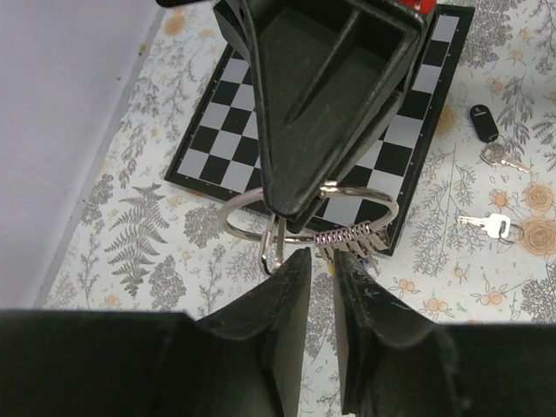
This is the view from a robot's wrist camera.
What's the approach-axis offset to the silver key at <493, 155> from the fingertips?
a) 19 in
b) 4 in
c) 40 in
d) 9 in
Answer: d
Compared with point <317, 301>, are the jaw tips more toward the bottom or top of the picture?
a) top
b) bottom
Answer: a
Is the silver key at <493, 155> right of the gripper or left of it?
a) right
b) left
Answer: a
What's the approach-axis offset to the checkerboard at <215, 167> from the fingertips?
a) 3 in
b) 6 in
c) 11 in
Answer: c
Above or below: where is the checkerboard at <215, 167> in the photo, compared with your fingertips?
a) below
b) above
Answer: b
